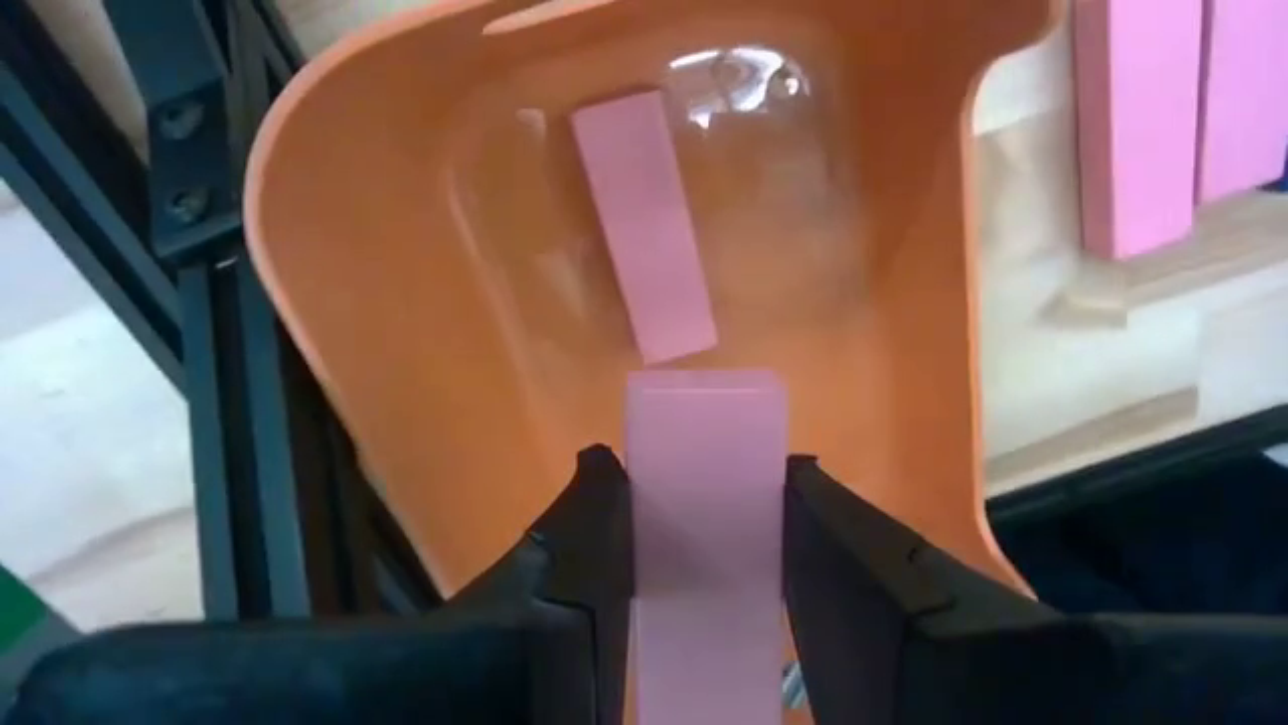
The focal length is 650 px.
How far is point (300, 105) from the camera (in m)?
0.101
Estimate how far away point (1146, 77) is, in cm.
17.2
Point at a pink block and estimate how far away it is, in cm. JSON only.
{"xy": [618, 127], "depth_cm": 16.7}
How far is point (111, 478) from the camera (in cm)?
22.2
